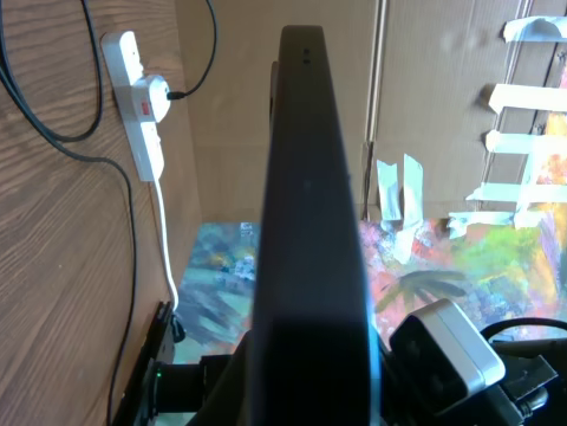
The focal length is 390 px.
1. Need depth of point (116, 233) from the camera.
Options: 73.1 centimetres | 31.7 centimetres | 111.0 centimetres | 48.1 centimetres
48.1 centimetres
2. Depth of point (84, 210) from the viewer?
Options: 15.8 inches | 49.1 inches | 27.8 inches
15.8 inches
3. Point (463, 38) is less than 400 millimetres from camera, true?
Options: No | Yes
No
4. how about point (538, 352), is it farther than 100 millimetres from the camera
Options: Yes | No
Yes
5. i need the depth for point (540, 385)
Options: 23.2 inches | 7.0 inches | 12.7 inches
7.0 inches
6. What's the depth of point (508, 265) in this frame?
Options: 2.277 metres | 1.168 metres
1.168 metres
